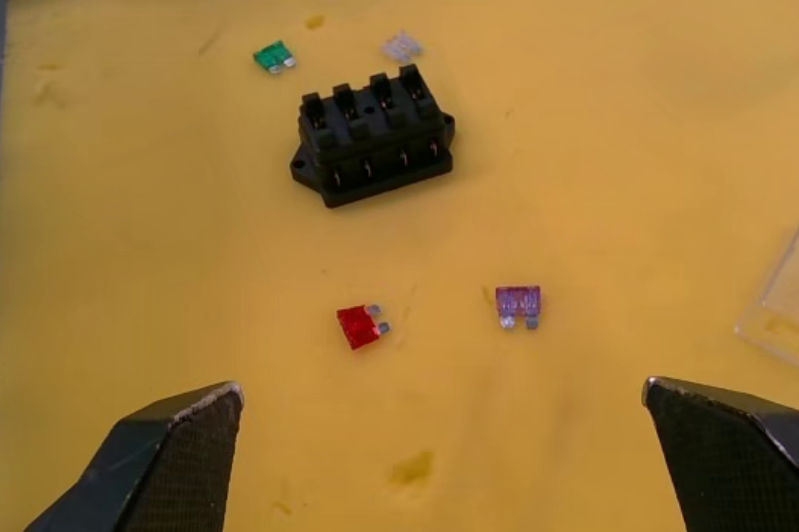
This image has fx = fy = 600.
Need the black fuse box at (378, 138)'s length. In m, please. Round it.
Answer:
0.08 m
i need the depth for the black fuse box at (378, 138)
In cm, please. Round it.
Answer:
27 cm
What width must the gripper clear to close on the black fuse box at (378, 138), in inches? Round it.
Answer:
2 in
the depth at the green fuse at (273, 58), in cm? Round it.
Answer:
33 cm
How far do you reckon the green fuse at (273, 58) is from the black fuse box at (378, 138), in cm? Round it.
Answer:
11 cm
